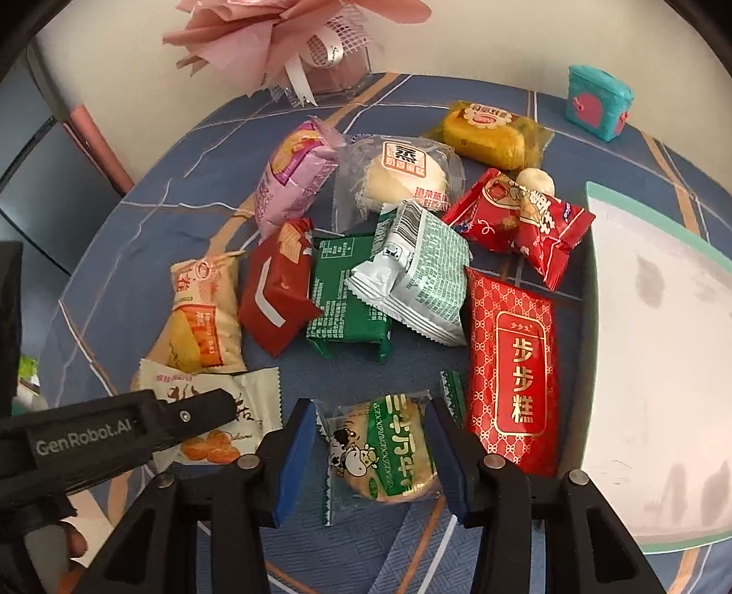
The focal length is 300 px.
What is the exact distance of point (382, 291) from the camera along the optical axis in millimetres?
137

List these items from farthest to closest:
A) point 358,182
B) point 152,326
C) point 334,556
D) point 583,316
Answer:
point 152,326
point 358,182
point 583,316
point 334,556

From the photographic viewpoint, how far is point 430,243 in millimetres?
148

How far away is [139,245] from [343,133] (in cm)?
28.1

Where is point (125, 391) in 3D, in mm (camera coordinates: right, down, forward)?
(-207, 74, 181)

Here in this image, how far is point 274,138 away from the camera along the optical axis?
332 mm

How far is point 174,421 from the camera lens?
102 millimetres

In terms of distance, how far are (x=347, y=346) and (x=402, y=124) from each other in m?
0.255

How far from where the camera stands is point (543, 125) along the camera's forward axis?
258 millimetres

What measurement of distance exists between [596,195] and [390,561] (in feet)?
0.896

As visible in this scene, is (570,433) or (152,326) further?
(152,326)

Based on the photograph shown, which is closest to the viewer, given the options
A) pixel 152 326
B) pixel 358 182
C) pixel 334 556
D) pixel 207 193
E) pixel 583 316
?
pixel 334 556

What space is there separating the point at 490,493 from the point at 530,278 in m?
0.142

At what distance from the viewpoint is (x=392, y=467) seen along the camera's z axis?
4.17 inches

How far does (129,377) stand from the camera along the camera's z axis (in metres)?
0.187

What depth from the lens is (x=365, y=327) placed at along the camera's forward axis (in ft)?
0.470

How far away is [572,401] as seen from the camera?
0.123 metres

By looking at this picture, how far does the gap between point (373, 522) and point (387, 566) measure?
26 millimetres

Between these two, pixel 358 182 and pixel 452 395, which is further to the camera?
pixel 358 182

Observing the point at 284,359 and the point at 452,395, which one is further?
the point at 284,359

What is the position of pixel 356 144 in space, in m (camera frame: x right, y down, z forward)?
(-0.007, -0.107, 0.187)

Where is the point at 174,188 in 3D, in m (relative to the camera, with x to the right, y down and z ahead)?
(-0.270, -0.162, 0.338)

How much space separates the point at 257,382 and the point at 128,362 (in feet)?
0.501
